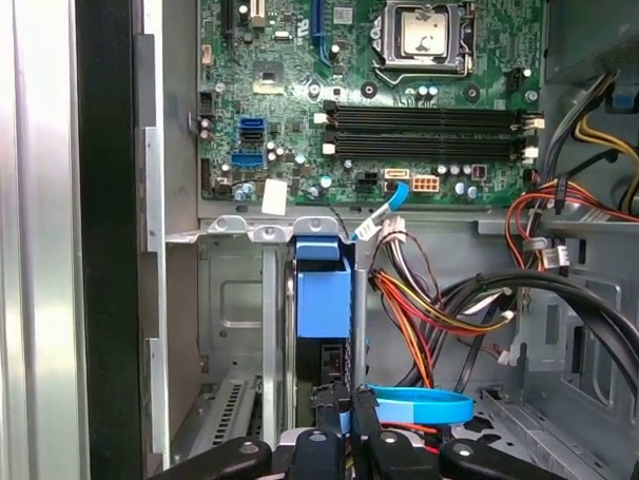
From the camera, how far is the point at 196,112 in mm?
293

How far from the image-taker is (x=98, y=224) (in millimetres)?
145

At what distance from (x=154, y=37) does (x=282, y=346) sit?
12.8 cm

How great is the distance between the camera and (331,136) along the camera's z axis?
0.944ft

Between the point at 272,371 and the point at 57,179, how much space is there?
0.824 feet

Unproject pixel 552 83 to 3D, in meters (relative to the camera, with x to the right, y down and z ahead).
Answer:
(0.178, -0.119, 0.322)

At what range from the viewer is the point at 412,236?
1.053 ft

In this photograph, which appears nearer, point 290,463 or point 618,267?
point 290,463

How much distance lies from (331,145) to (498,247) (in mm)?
155

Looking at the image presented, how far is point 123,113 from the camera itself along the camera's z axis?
143 millimetres

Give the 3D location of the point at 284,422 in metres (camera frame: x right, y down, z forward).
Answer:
(-0.015, 0.079, 0.178)

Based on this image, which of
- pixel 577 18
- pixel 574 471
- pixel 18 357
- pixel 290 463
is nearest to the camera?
pixel 290 463

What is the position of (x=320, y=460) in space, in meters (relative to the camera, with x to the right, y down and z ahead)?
(0.000, 0.051, 0.095)

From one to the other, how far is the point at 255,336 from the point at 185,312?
0.069 meters

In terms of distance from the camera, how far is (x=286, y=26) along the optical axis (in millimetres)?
299

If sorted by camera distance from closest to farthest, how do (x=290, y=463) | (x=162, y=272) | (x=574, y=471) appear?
(x=290, y=463) < (x=162, y=272) < (x=574, y=471)

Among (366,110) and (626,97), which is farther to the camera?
(626,97)

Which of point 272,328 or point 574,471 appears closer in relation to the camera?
point 272,328

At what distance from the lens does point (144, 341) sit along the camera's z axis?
152mm

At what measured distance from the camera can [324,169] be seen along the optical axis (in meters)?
0.305

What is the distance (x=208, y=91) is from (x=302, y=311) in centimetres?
19.4

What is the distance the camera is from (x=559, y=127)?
1.019 ft

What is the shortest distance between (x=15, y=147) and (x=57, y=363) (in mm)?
170
